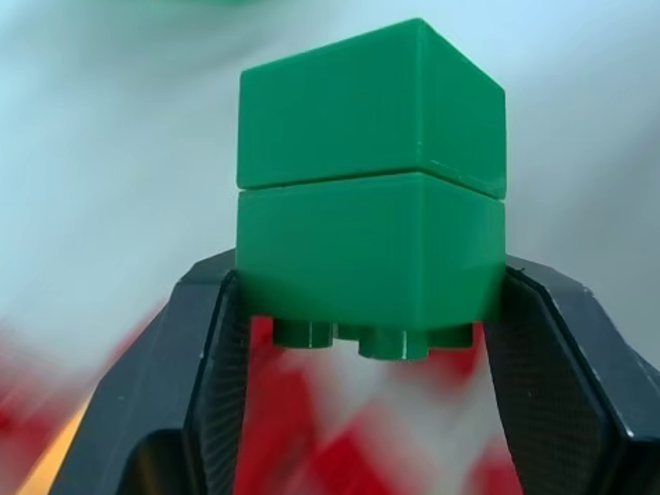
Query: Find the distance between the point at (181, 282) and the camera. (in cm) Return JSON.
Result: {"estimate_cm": 8.2}
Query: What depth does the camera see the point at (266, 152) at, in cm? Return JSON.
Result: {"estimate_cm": 9.0}
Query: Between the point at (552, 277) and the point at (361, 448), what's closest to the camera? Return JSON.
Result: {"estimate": "point at (552, 277)"}
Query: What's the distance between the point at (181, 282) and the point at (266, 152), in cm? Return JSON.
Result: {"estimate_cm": 2.5}
